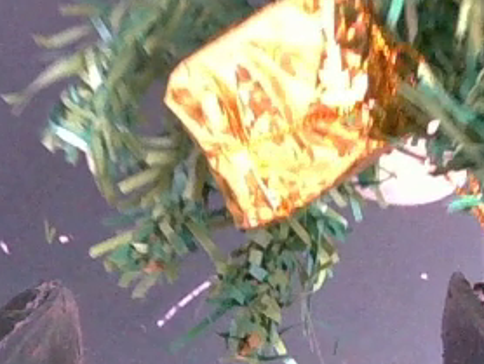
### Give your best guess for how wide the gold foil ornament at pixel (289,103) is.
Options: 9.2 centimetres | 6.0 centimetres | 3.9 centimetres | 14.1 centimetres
3.9 centimetres

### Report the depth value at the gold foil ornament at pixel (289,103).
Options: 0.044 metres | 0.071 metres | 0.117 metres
0.117 metres

